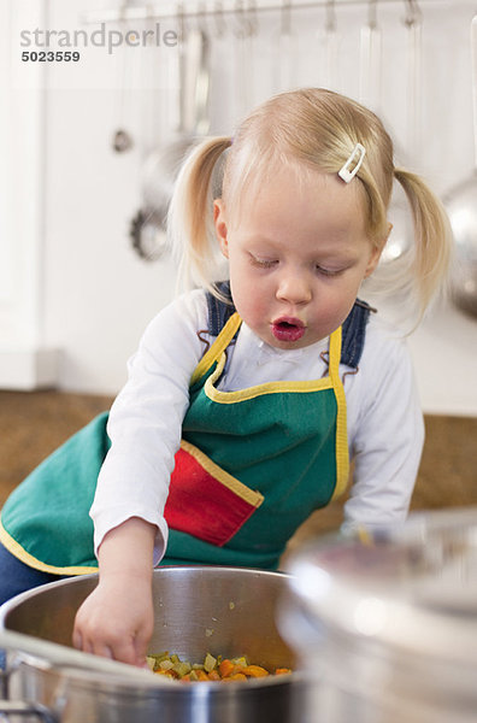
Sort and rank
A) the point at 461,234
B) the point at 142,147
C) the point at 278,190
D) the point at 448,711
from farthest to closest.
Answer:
the point at 142,147
the point at 461,234
the point at 278,190
the point at 448,711

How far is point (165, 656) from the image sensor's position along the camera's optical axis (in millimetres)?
639

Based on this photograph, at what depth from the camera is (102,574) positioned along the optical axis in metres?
0.55

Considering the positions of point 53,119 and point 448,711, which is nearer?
point 448,711

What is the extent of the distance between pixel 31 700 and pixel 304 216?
1.23 feet

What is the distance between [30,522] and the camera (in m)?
0.86

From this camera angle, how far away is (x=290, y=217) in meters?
0.64

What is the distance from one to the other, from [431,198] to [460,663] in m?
0.62

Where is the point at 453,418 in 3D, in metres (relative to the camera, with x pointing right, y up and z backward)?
(0.29, -0.08, -1.20)

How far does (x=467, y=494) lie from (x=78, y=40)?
3.03 ft

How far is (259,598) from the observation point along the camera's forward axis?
0.63 meters

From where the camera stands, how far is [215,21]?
1322 millimetres

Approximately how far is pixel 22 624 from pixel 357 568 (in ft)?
0.96

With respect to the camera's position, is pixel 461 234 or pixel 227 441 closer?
pixel 227 441

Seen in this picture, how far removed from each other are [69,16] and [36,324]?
0.50 meters

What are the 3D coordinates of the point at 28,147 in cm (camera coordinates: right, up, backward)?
(-35, 36, -149)

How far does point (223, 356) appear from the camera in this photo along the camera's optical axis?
0.80 metres

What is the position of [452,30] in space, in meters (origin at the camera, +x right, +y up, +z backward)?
(0.28, 0.44, -1.17)

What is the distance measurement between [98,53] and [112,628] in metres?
1.12

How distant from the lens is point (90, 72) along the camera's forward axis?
4.68 ft

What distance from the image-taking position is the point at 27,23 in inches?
58.6

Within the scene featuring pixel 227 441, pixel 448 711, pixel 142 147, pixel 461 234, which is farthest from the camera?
pixel 142 147
